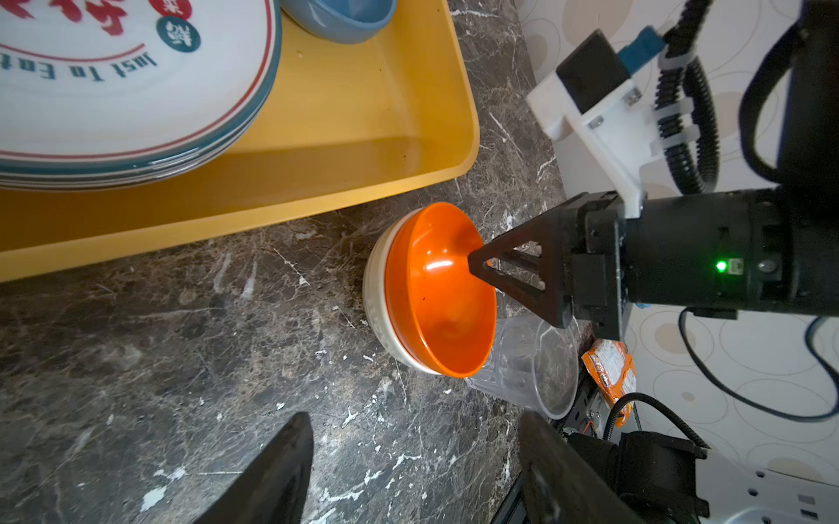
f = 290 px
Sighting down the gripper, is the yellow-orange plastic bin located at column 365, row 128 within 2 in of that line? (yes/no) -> No
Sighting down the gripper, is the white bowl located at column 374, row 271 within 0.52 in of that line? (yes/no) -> No
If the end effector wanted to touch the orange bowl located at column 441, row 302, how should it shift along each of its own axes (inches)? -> The gripper should go 0.9 in right, 2.0 in down and 5.6 in forward.
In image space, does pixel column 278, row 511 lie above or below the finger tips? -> In the 2D image, pixel column 278, row 511 is below the finger tips.
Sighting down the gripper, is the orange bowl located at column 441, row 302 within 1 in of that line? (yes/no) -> No
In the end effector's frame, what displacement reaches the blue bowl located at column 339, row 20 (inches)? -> The TCP reaches the blue bowl located at column 339, row 20 after a tool-frame translation of 2.0 in left, 5.4 in up and 7.6 in forward.
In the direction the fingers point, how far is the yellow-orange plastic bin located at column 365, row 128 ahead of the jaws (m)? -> Approx. 0.224 m.
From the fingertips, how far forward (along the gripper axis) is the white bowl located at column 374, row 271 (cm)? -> About 10.8 cm along the axis.
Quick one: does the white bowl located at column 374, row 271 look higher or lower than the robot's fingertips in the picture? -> The white bowl located at column 374, row 271 is higher in the picture.
